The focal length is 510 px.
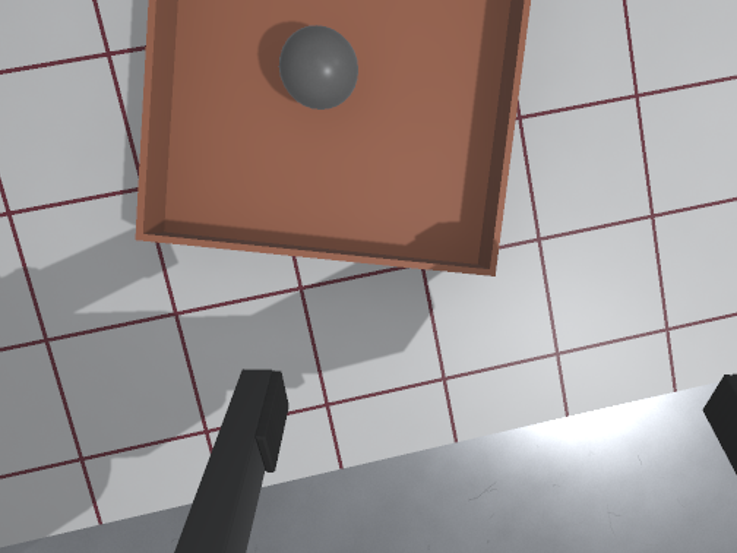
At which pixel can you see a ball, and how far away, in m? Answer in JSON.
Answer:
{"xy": [318, 68], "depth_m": 0.177}

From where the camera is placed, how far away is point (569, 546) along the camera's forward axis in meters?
0.23

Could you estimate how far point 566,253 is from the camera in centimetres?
21.8

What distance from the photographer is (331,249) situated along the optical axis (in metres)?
0.21

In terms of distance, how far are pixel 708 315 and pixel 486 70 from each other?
0.15 metres

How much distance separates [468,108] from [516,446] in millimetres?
149

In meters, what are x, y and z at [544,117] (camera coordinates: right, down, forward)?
(0.074, -0.067, 0.211)

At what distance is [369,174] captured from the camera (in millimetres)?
209

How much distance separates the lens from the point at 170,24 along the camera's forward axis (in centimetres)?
19.5

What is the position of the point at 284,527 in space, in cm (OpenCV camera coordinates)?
(-3.7, 11.0, 23.0)

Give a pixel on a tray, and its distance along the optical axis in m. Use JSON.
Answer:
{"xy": [360, 154], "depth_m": 0.208}

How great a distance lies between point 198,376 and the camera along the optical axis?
221mm

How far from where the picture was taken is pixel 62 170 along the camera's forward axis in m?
0.21

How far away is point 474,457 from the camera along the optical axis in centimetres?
22.8

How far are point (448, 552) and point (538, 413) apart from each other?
76 mm

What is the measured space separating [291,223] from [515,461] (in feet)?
0.47
